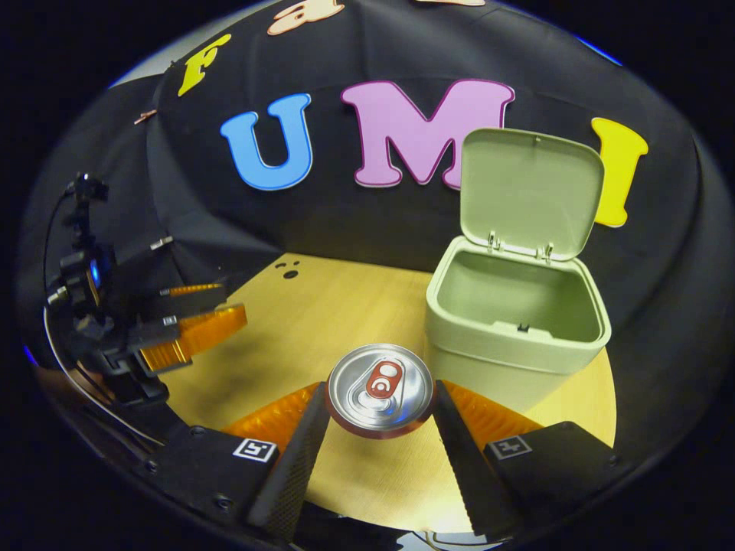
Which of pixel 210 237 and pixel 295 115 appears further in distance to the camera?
pixel 210 237

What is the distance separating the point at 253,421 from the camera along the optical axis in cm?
8.8

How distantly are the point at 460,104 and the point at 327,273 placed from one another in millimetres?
670

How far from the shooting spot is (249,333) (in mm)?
582

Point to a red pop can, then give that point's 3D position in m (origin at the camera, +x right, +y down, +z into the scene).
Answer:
(379, 388), at (0.006, 0.066, 0.116)

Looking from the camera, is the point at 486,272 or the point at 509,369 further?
the point at 486,272

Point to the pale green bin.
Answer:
(516, 329)

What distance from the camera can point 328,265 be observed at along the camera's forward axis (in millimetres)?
862

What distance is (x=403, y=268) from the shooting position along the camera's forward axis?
772mm

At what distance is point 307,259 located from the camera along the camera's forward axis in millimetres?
914

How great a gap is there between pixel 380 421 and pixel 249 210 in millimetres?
842

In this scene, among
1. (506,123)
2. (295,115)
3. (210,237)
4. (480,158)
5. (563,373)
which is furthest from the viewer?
(210,237)

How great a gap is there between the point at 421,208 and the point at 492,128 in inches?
13.39

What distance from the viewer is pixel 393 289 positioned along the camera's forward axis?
693 mm

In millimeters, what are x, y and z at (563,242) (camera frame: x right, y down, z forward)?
(267, -55, 262)

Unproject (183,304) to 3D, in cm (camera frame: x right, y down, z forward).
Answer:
(-22.5, 3.7, 24.0)

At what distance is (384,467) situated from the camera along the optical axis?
10.63 inches

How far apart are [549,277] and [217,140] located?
900mm

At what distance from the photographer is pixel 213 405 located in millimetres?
378
